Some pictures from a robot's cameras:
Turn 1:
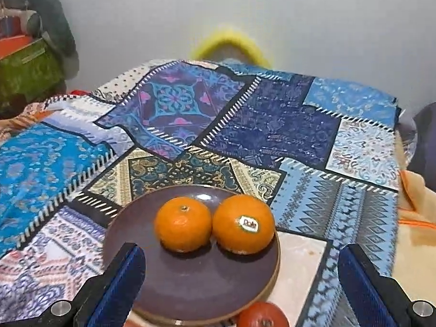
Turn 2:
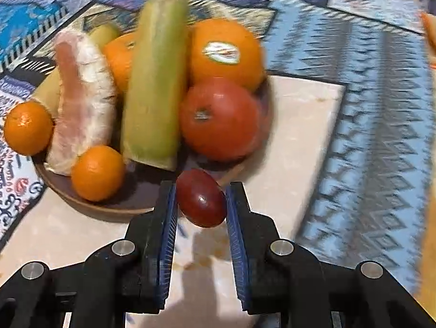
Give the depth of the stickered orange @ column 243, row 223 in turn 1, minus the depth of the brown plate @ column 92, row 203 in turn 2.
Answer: 129 millimeters
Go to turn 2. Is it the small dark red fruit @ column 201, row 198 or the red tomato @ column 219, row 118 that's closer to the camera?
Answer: the small dark red fruit
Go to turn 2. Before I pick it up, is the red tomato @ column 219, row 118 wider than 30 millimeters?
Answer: yep
